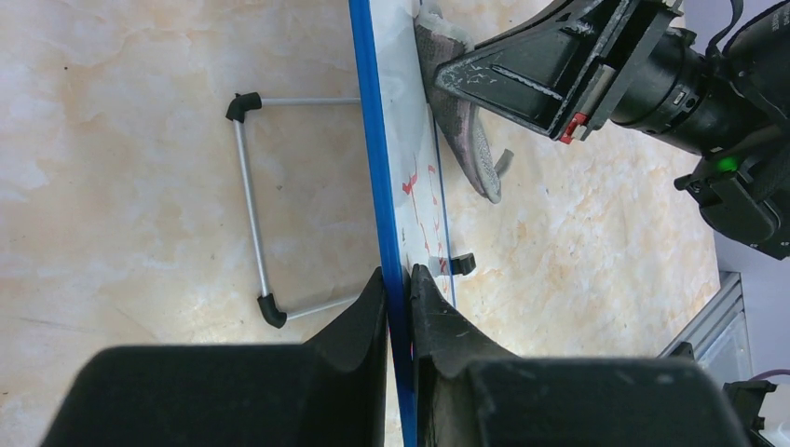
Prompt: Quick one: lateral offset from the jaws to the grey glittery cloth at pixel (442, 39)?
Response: 2.3 centimeters right

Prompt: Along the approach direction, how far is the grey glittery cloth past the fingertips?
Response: 14.7 centimeters

